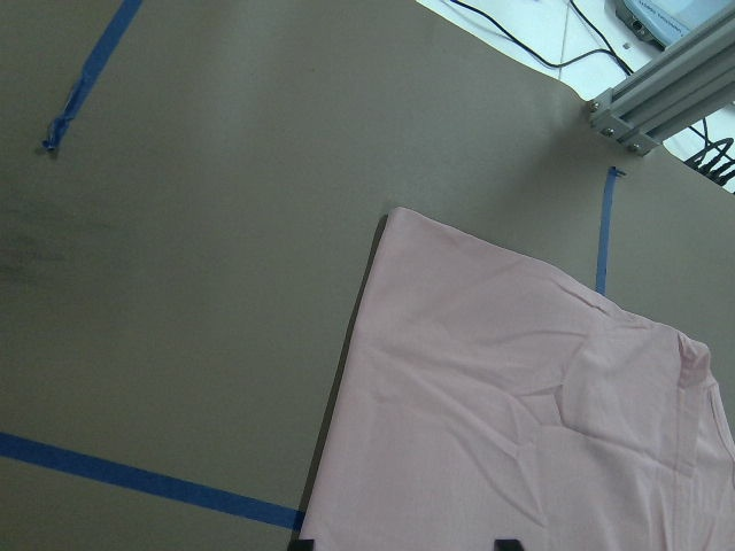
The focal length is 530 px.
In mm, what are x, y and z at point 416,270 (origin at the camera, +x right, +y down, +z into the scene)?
(33, -6, 370)

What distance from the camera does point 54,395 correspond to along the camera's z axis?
0.265 meters

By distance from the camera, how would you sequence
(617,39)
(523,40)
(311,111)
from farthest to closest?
(617,39)
(523,40)
(311,111)

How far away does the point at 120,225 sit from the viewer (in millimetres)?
300

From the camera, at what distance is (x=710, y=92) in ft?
1.382

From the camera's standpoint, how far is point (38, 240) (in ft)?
0.924

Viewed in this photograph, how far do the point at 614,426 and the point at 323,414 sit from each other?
0.761 feet

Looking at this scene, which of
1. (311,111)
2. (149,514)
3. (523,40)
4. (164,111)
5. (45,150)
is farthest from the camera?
(523,40)

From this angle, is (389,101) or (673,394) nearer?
(389,101)

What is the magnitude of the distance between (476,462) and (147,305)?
224 mm

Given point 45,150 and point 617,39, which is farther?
point 617,39

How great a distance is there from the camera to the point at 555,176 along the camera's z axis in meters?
0.454

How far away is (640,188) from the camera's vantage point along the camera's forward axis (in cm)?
49.5

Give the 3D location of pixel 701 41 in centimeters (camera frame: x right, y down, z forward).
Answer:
(25.1, -17.8, 39.9)

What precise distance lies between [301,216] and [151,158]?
9.6cm

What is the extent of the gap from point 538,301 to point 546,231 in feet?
0.207

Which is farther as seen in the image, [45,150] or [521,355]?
[521,355]

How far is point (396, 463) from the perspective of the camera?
325 millimetres

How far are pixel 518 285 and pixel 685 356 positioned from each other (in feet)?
0.585

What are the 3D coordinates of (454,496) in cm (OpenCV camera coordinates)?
(5.4, 13.6, 33.4)

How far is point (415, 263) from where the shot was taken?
37.1 centimetres

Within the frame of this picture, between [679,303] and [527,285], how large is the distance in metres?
0.169

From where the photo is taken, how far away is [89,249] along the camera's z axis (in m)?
0.291
